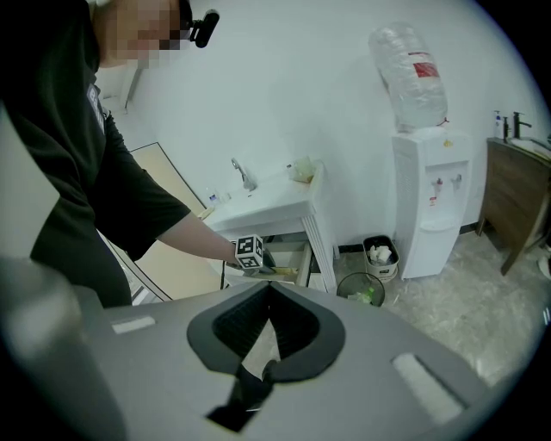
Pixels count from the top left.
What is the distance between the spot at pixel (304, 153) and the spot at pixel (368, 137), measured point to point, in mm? 378 millimetres
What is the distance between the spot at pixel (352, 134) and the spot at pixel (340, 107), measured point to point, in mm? 159 millimetres
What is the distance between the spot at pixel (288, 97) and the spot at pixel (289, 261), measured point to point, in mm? 862 millimetres
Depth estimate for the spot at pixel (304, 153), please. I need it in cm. 73.1 centimetres
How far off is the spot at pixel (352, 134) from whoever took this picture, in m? 0.568 metres
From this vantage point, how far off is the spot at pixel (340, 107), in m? 0.512 metres
